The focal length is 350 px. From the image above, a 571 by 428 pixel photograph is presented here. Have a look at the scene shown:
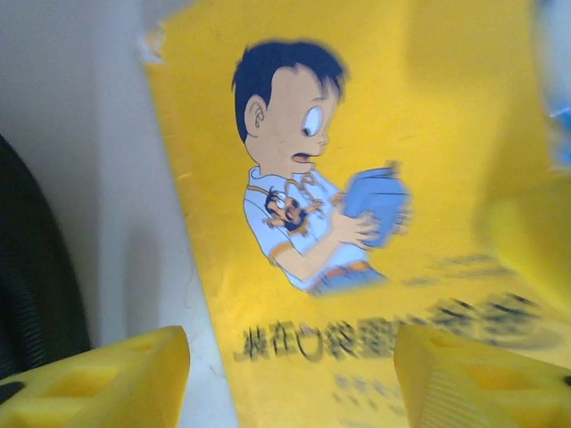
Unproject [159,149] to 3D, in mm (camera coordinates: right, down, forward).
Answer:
(-62, -31, 171)

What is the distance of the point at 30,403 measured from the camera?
59mm

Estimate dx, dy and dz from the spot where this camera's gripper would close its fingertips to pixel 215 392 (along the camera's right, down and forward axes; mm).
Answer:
(-38, 58, 88)

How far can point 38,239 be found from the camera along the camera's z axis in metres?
0.15

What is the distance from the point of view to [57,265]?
15.8 cm

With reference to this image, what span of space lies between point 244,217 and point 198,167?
3.3 cm

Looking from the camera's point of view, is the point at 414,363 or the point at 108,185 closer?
the point at 414,363

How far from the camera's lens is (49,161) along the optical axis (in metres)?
0.16

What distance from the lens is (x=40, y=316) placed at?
15.1cm

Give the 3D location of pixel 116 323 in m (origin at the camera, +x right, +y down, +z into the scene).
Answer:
(-0.083, 0.054, 0.170)

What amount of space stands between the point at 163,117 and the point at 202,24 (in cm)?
4.8

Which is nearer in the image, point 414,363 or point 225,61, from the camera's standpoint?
point 414,363

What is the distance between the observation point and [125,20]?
0.17 m

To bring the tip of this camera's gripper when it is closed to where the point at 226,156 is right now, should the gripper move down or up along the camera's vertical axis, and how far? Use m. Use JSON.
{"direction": "up", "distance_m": 0.062}

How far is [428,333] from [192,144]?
13.4 cm

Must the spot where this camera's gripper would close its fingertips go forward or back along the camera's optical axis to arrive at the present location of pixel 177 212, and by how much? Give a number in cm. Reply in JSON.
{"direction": "forward", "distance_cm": 8.0}

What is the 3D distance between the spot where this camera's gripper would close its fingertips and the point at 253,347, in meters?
0.09

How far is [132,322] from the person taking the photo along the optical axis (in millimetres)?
172

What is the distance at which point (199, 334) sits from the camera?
17.8 centimetres

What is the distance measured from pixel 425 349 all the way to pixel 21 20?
206 mm

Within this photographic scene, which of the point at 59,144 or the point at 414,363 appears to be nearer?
the point at 414,363

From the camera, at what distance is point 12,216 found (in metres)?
0.15

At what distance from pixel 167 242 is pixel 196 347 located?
0.182 feet

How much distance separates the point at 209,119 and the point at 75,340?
0.393 ft

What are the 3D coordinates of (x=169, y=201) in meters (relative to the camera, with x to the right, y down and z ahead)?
(-0.058, -0.006, 0.173)
